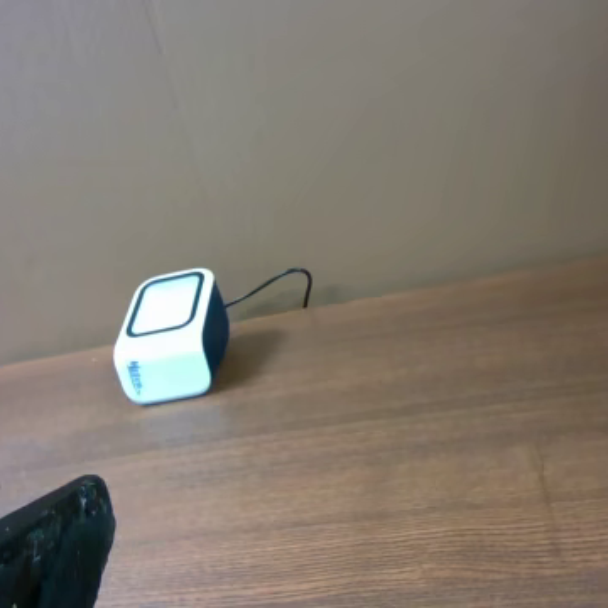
To pick up the white barcode scanner at [173, 335], how wide is it across?
approximately 11.4 cm
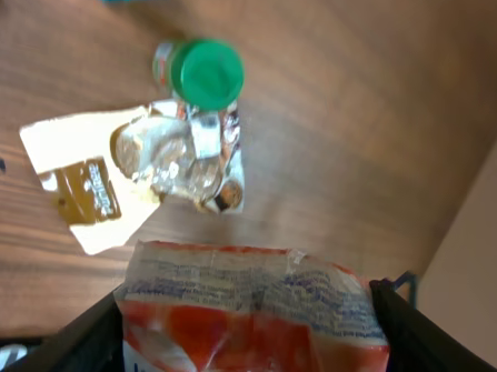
To pick up the green-lidded jar at [198, 66], how wide is it across?
approximately 5.9 cm
